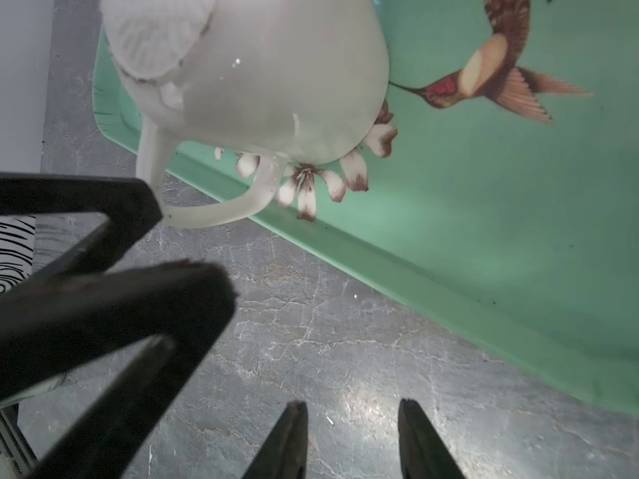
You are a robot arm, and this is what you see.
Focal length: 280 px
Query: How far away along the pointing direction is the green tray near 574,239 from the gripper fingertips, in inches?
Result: 1.6in.
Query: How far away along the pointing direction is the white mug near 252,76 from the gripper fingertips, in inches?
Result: 1.4in.
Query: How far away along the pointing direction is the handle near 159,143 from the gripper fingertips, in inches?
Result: 1.8in.
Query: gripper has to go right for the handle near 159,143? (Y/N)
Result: N.
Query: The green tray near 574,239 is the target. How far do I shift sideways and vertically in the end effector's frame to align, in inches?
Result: 3.4in to the right, 1.7in up.
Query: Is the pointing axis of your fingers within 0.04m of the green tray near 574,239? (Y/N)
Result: N.
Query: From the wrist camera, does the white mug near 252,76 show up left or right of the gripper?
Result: Left.
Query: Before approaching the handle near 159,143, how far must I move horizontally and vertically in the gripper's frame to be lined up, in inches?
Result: 2.8in to the left, 2.9in up.
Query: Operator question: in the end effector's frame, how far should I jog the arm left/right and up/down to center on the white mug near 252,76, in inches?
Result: 1.2in to the left, 3.7in up.
